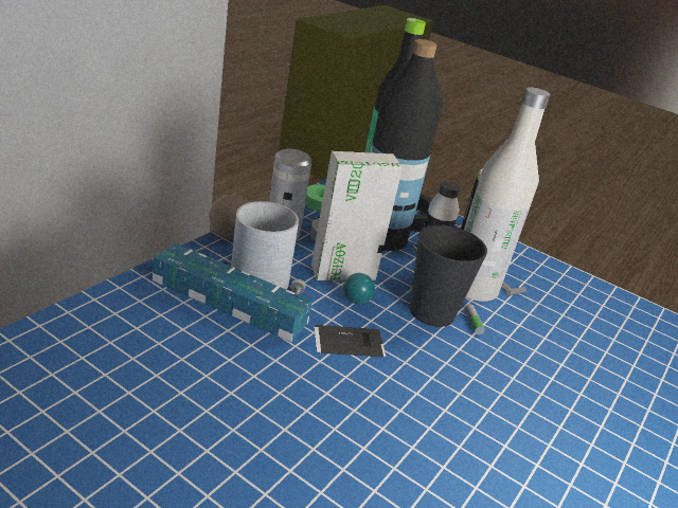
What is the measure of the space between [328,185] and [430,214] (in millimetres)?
203

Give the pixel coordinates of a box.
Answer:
(232, 291)

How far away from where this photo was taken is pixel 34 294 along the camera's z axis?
4.167 ft

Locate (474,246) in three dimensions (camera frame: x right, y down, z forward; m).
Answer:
(0.180, -0.011, 0.913)

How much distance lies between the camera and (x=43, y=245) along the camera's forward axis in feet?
4.062

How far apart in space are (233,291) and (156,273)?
11.7 cm

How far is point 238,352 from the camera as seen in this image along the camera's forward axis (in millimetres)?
808

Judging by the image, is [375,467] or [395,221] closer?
[375,467]

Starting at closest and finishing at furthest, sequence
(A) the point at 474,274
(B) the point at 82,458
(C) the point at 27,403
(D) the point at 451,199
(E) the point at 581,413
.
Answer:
(B) the point at 82,458 < (C) the point at 27,403 < (E) the point at 581,413 < (A) the point at 474,274 < (D) the point at 451,199

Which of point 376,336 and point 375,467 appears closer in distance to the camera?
point 375,467

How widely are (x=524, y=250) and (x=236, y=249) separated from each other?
51.0cm

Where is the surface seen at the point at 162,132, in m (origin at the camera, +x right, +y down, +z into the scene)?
(-0.350, -0.241, 1.362)

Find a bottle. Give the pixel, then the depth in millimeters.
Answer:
[409,134], 962 millimeters

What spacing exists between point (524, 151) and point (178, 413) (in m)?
0.532

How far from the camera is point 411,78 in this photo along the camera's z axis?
37.04 inches

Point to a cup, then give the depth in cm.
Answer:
(443,274), 86.3 cm

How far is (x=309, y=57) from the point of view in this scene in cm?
279.0

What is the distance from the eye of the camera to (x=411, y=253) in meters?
1.071

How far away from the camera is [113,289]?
87.0 centimetres

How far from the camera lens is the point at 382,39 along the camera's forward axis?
9.360ft

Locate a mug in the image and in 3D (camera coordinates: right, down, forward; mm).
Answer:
(264,246), at (-94, -10, 861)
